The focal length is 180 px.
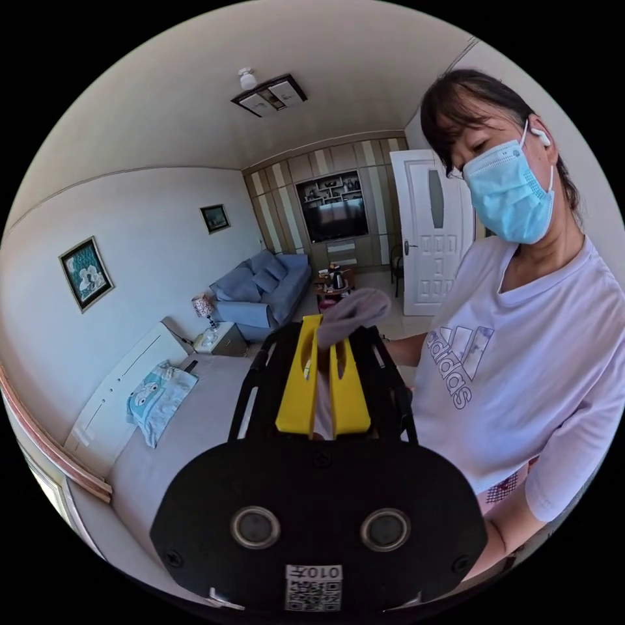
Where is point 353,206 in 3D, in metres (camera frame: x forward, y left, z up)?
(4.890, -1.125, 3.413)

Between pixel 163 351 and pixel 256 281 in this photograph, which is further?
pixel 256 281

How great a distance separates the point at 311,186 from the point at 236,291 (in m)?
3.941

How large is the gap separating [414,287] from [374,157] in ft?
13.291

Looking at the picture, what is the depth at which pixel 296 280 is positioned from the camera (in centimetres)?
490.5

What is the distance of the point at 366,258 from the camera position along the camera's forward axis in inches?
223.73

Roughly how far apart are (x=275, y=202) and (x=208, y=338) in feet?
15.228

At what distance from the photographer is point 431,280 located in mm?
3004

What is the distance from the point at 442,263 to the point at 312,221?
162.84 inches

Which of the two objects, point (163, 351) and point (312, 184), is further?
point (312, 184)

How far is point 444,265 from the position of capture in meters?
2.786

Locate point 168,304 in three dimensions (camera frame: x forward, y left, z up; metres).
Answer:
(2.693, 2.692, 0.253)

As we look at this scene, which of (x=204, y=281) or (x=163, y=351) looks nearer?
(x=163, y=351)

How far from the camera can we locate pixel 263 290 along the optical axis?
15.438 feet

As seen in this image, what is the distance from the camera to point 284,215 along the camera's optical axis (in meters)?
5.367

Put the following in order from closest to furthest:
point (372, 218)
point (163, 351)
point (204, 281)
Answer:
point (163, 351)
point (204, 281)
point (372, 218)

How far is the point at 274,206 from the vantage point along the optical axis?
524.5cm

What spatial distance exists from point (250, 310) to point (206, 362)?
1297 millimetres

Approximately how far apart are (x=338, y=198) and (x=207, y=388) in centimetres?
576.7

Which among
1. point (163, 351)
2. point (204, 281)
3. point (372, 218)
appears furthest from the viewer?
point (372, 218)

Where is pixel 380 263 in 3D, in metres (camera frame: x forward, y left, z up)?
(5.655, -2.120, 1.787)

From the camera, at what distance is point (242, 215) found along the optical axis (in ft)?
15.814

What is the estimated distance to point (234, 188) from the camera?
4.411 metres
